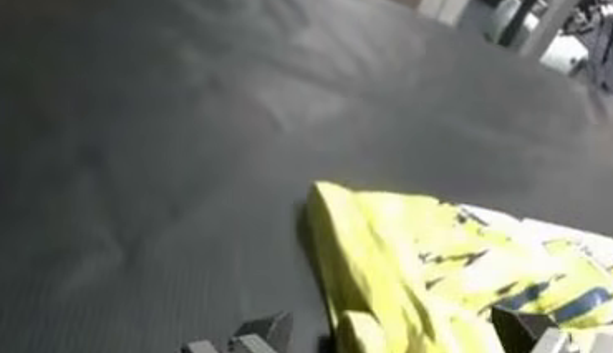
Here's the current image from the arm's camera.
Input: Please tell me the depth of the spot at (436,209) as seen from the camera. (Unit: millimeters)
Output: 315
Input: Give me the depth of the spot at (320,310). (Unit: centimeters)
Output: 25.5
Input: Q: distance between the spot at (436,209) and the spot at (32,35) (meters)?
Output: 0.250
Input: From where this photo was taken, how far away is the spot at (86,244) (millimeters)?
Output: 241
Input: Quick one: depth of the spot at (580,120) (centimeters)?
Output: 54.0
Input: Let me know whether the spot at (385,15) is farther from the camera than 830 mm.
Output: No
